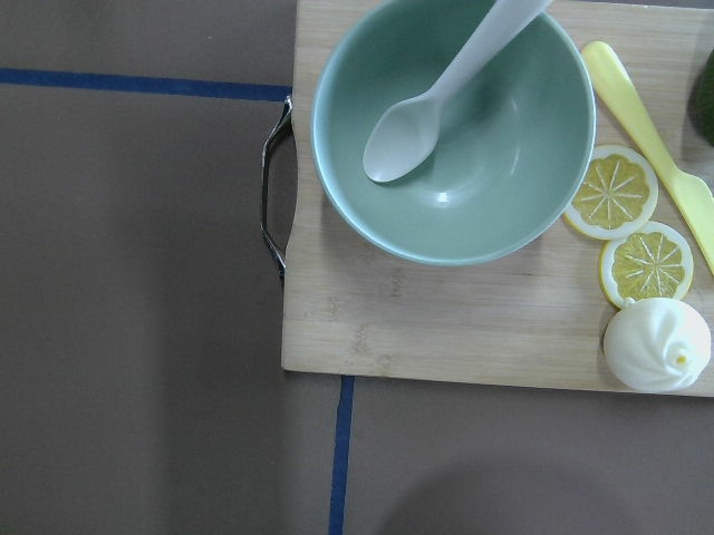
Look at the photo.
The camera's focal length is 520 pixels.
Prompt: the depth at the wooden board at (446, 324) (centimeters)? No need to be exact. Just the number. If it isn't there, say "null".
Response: 33

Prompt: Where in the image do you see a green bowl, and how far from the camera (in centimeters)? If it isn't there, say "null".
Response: (452, 188), 30 cm

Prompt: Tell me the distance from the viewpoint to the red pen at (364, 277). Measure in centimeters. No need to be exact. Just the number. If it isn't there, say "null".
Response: null

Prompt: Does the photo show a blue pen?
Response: no

